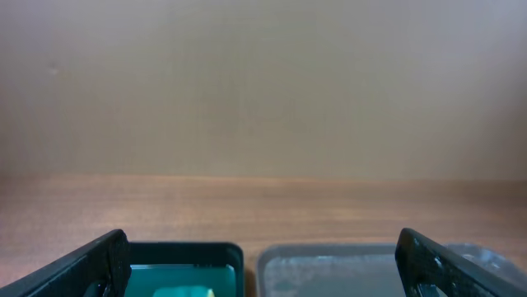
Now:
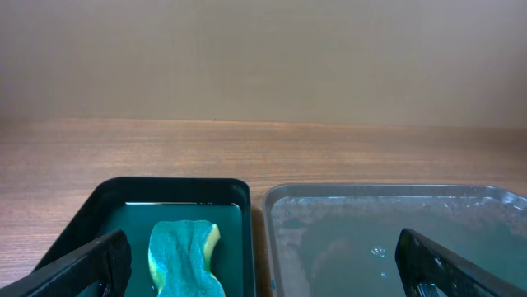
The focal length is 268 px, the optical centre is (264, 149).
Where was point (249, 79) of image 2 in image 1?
[244, 140]
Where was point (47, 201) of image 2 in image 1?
hidden
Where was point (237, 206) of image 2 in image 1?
[232, 268]
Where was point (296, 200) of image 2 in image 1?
[287, 260]
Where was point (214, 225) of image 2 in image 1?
[210, 291]
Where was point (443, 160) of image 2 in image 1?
[425, 216]
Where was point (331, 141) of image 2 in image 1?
[320, 197]
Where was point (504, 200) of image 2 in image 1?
[482, 258]
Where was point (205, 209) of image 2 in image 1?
[202, 271]
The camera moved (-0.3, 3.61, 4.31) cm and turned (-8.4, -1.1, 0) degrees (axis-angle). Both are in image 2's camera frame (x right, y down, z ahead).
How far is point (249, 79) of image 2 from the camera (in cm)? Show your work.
Same point in image 1: (244, 140)
Lens distortion: small
Corrected for the turn = (244, 140) rotated by (8.4, 1.1, 0) degrees = (249, 100)
Disparity in y = 100 - 79 = 21 px
Pixels from centre = 100 - 149 = -49 px
Depth = (focal length * move down - pixels from centre * move ahead) / disparity = (268 * 3.61 - (-49) * 4.31) / 21 = (967.48 - (-211.19)) / 21 = 1178.67 / 21 = 56.1 cm
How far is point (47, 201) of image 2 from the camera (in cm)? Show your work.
Same point in image 1: hidden, so can't triangulate
Depth by eye ≈ 34.7 cm
